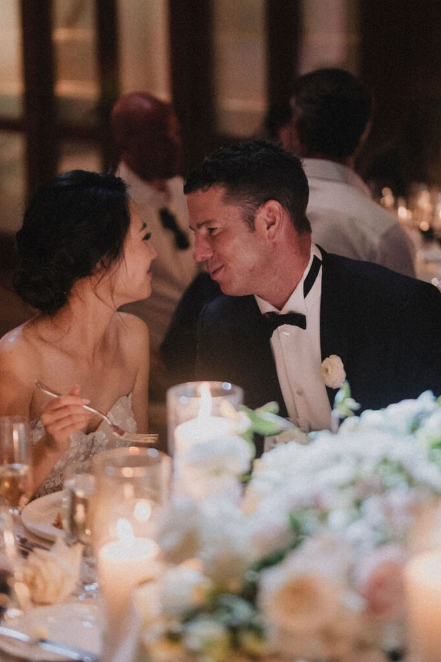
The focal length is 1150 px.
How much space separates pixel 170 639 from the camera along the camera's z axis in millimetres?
1037

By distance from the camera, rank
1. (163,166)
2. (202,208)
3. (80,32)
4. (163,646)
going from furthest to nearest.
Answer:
(80,32)
(163,166)
(202,208)
(163,646)

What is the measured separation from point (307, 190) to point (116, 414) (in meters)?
0.66

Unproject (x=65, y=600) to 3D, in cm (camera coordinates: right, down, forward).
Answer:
(-21, 36, 157)

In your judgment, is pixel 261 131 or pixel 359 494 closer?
pixel 359 494

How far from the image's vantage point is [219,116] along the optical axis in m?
6.72

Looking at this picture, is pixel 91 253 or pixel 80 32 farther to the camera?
pixel 80 32

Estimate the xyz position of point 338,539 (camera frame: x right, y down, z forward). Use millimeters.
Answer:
(106, 187, 1037)

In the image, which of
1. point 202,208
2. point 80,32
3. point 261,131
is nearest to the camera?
point 202,208

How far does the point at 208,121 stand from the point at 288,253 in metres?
4.44

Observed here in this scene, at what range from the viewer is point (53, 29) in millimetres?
7741

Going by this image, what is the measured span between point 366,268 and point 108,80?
16.9 ft

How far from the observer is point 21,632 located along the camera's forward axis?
1455 millimetres

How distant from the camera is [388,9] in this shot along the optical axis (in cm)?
567

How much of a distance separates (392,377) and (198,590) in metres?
1.47

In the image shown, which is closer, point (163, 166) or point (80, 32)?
point (163, 166)

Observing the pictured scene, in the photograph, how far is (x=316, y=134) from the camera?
3.49m

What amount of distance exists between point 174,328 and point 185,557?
7.82ft

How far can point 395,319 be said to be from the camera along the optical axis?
2436 mm

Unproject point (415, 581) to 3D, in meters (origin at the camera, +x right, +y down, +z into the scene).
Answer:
(0.16, 0.20, 0.92)

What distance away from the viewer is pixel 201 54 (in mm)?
6688

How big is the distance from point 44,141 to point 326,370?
5.92m

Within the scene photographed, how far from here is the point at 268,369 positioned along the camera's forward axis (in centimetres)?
249
